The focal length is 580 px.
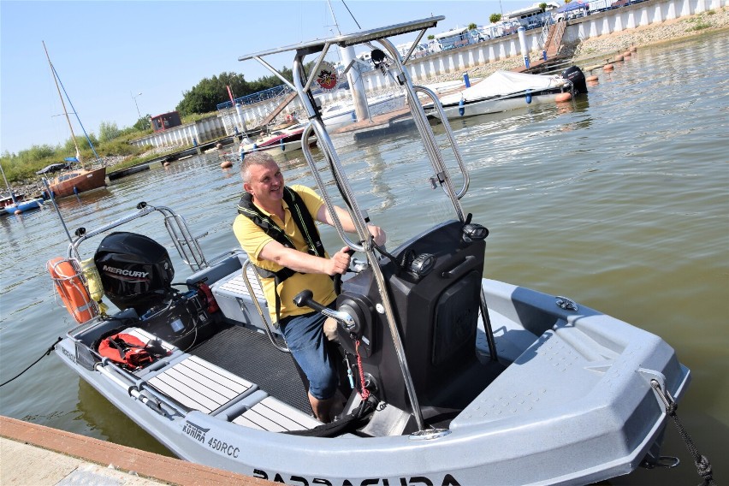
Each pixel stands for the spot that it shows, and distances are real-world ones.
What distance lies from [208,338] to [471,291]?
3.46 meters

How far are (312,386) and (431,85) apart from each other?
1238 inches

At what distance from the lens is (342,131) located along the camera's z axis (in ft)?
77.3

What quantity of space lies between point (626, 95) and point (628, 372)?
16240 millimetres

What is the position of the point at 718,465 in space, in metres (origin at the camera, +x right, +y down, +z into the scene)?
(1.89, 1.19, 3.10)

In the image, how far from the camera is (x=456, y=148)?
2.98 m

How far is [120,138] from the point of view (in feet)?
194

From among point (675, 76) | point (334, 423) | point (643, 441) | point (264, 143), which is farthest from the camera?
point (264, 143)

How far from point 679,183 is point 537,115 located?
35.8 feet

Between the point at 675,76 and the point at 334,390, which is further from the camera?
the point at 675,76

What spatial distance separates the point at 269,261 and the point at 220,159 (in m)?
30.3

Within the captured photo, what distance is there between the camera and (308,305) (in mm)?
2770

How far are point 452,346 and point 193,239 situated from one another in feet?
12.9

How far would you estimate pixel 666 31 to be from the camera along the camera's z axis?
104 ft

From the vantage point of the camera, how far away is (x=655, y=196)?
7.22 metres

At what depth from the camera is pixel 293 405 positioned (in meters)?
4.16

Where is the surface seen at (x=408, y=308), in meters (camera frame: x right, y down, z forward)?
(0.19, 0.29, 2.57)

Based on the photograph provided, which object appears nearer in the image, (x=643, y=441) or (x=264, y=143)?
(x=643, y=441)

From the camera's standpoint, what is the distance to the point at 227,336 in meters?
5.47

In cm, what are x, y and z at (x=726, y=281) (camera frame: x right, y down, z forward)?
(305, 33, 490)

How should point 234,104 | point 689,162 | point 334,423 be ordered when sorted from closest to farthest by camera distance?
point 334,423 → point 689,162 → point 234,104

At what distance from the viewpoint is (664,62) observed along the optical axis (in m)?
22.5

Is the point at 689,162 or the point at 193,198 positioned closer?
the point at 689,162
